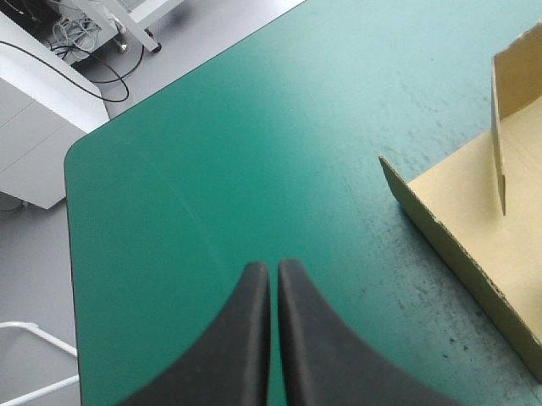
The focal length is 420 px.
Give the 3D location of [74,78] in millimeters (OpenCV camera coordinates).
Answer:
(-844, -457, 1843)

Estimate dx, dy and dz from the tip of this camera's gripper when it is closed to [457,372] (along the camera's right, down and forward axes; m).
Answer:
(0.145, 0.116, 0.207)

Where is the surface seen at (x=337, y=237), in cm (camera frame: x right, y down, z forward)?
(6.8, 5.4, 41.0)

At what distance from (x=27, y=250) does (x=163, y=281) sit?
1.653 metres

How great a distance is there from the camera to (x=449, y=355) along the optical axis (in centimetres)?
33.4

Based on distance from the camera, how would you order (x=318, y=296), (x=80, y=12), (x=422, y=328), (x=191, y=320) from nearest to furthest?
1. (x=318, y=296)
2. (x=422, y=328)
3. (x=191, y=320)
4. (x=80, y=12)

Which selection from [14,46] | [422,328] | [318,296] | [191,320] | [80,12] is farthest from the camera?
[80,12]

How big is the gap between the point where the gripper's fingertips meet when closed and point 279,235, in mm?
318

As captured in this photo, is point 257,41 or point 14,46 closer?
point 257,41

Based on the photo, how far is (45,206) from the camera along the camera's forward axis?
70.65 inches

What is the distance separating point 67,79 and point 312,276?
5.520 ft

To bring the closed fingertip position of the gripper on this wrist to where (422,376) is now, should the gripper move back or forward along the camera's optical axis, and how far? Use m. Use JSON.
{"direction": "forward", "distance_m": 0.216}

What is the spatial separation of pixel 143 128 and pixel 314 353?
0.561m

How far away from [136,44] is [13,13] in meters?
0.543

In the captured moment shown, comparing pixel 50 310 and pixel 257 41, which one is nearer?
pixel 257 41

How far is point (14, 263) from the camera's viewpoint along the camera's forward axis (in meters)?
1.838

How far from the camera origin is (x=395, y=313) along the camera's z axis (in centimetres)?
36.2

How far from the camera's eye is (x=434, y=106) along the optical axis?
0.421 m

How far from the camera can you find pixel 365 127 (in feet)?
1.460

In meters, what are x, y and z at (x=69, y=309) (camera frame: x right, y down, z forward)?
(-0.753, 0.485, 1.604)

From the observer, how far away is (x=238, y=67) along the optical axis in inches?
22.07

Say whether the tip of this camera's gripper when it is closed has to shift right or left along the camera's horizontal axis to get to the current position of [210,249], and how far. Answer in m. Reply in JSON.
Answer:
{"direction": "left", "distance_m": 0.065}

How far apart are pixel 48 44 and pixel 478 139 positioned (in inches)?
85.70

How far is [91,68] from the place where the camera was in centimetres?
217.1

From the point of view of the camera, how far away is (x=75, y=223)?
57.1cm

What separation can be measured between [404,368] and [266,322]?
294 millimetres

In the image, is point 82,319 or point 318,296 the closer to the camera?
point 318,296
